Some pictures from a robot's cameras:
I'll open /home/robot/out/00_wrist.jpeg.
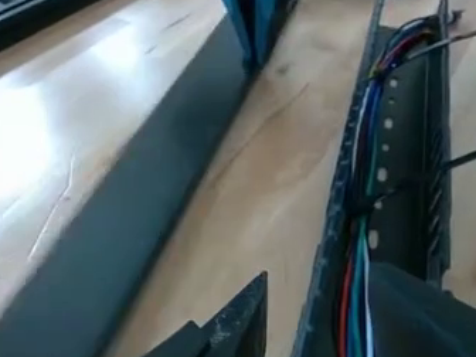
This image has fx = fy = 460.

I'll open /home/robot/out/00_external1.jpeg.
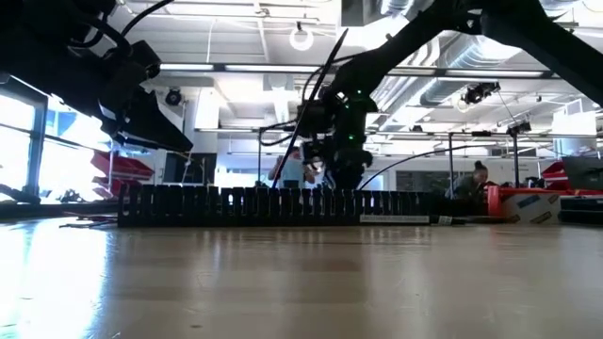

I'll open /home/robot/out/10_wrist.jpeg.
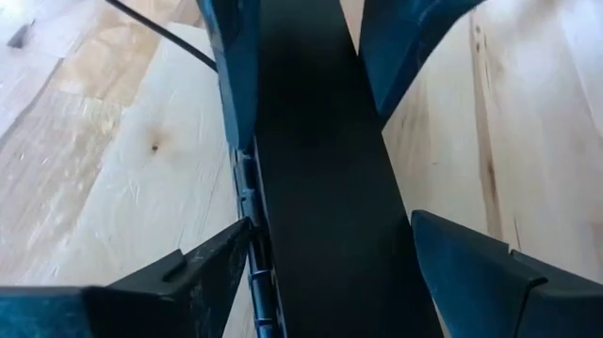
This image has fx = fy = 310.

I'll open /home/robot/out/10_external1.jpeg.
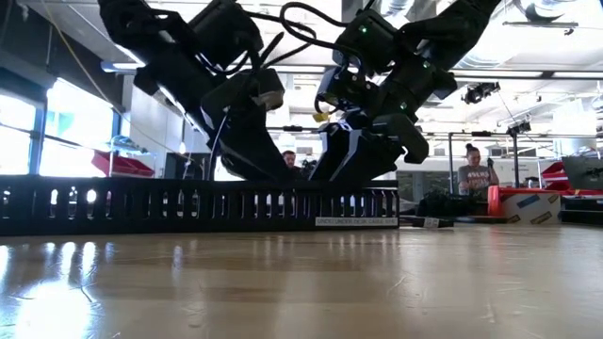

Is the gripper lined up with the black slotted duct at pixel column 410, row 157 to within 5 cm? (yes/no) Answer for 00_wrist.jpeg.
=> No.
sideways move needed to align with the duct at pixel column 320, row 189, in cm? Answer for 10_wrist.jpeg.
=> 0.4 cm to the left.
